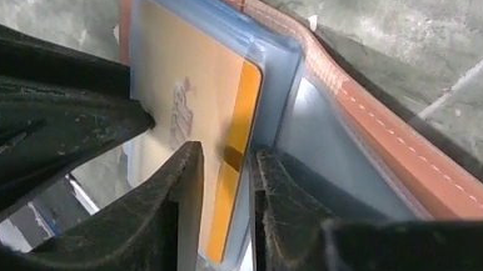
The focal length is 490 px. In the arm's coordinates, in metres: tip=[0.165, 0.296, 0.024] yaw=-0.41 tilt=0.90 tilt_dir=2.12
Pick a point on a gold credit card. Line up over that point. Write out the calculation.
Gold credit card: at (198, 86)
Going straight down, the gripper lands at: (239, 145)
Error right in the picture ≈ -0.019 m
Error up in the picture ≈ 0.014 m
Picture right, in the arm's axes = (cos(yaw), sin(yaw)) = (cos(-0.41), sin(-0.41)) = (0.917, -0.399)
Picture up, in the arm's axes = (-sin(yaw), cos(yaw)) = (0.399, 0.917)
Move = error right × picture right + error up × picture up = -0.019 × (0.917, -0.399) + 0.014 × (0.399, 0.917) = (-0.012, 0.020) m
Goal = tip + move = (0.165, 0.296) + (-0.012, 0.020) = (0.153, 0.316) m
Distance to move = √((-0.012)² + 0.020²) = 0.023 m
Lined up before moving (within 0.02 m)? 0.023 ≥ 0.02, so no
